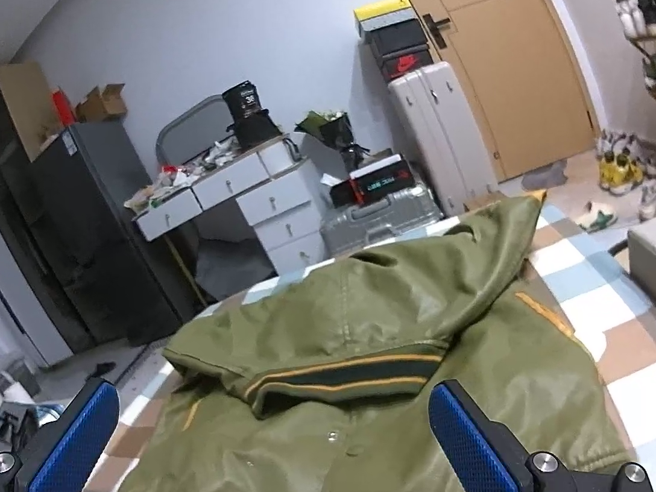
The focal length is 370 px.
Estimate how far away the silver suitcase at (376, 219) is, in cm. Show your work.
Physical size ≈ 43.4 cm
Opposite edges: (323, 238), (434, 199)
Apparent size = √((434 − 323)² + (238 − 199)²) = 118 px
Depth = focal length × physical size ÷ apparent size = 370 × 43.4 ÷ 118 = 136.1 cm
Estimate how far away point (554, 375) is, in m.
0.188
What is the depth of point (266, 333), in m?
0.427
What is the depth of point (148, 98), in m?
1.996
